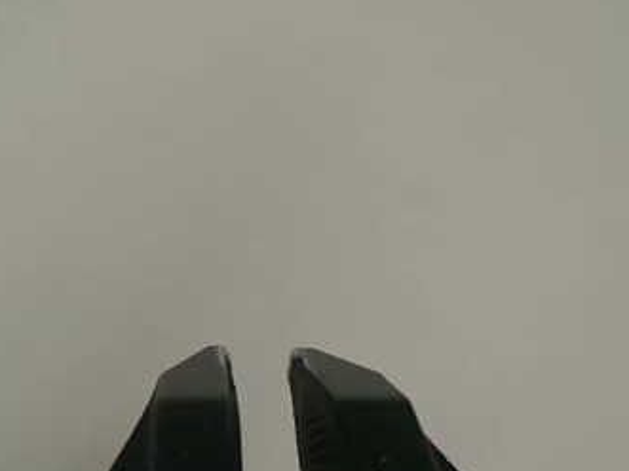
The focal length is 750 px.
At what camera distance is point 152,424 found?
0.229 ft

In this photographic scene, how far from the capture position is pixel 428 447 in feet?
0.232

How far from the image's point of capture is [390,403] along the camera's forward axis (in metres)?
0.075

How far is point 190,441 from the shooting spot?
6.7cm

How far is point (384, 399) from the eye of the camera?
7.6 centimetres
